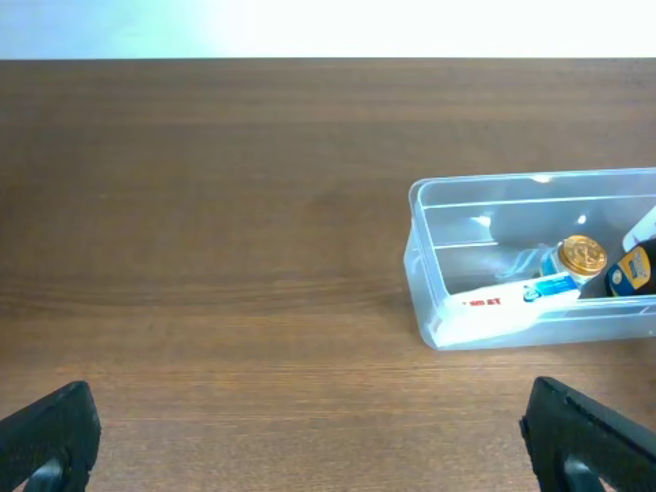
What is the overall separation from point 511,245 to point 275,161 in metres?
0.285

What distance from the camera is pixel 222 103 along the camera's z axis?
594 millimetres

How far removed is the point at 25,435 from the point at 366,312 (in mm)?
367

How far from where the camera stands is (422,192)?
39.5 cm

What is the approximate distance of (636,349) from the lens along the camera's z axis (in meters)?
0.418

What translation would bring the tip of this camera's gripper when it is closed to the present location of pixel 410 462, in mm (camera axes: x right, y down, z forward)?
(69, 138, 257)

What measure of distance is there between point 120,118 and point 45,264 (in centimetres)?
22.7

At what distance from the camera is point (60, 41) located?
62.2cm

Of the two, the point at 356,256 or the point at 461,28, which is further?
the point at 461,28

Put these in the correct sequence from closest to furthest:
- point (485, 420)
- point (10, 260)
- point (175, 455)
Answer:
point (175, 455), point (485, 420), point (10, 260)

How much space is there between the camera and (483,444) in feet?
1.193

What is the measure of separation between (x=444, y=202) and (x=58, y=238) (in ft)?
1.297

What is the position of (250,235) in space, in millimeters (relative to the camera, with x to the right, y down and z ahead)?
(-82, -11, 471)

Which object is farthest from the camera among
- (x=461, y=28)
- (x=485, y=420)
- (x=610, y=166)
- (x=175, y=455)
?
(x=461, y=28)

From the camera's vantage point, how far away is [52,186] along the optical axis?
49.7 centimetres

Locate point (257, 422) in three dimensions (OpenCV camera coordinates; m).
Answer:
(-0.058, 0.145, 0.362)

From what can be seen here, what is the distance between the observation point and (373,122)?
58.7 centimetres

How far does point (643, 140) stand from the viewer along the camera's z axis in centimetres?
59.4

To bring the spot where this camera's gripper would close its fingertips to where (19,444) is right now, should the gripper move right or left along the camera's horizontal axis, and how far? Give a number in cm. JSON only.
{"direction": "left", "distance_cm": 4.6}

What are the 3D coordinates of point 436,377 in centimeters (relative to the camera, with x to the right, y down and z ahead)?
(9.6, 11.6, 39.3)

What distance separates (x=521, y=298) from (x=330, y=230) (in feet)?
0.655

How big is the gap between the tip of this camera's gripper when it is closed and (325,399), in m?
0.298

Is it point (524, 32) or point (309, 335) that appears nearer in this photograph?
point (309, 335)

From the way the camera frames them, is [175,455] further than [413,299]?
No

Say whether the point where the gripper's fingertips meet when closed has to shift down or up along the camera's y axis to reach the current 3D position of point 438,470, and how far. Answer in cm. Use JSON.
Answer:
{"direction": "down", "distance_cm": 14.3}

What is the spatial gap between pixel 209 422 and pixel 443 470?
191mm

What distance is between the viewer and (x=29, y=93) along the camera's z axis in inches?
23.17
